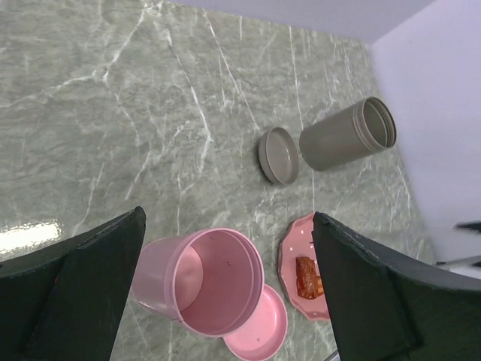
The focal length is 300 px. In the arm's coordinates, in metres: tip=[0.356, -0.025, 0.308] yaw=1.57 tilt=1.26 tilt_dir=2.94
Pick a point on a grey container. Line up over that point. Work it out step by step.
Grey container: pixel (361, 131)
Spot straight below the gripper: (115, 254)
Gap right in the image ≈ 0.347 m
Gap up in the image ≈ 0.220 m
Image right, in the arm's axes = (cos(yaw), sin(yaw)) = (cos(1.57), sin(1.57)) = (0.001, 1.000)
Image up, in the arm's axes = (-sin(yaw), cos(yaw)) = (-1.000, 0.001)
Move = gap right × image right + gap up × image up = 0.347 × (0.001, 1.000) + 0.220 × (-1.000, 0.001) = (-0.220, 0.347) m
Goal = tip + move = (0.356, -0.025) + (-0.220, 0.347) = (0.136, 0.322) m
Length of the move = √((-0.220)² + 0.347²) = 0.411 m
Lined up before moving (within 0.02 m)? 0.411 ≥ 0.02, so no
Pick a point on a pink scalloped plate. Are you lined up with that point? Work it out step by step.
Pink scalloped plate: pixel (296, 244)
Spot straight below the gripper: (115, 254)
Gap right in the image ≈ 0.314 m
Gap up in the image ≈ 0.036 m
Image right, in the arm's axes = (cos(yaw), sin(yaw)) = (cos(1.57), sin(1.57)) = (0.001, 1.000)
Image up, in the arm's axes = (-sin(yaw), cos(yaw)) = (-1.000, 0.001)
Move = gap right × image right + gap up × image up = 0.314 × (0.001, 1.000) + 0.036 × (-1.000, 0.001) = (-0.036, 0.314) m
Goal = tip + move = (0.356, -0.025) + (-0.036, 0.314) = (0.320, 0.289) m
Length of the move = √((-0.036)² + 0.314²) = 0.316 m
Lined up (within 0.02 m)? 0.316 ≥ 0.02, so no
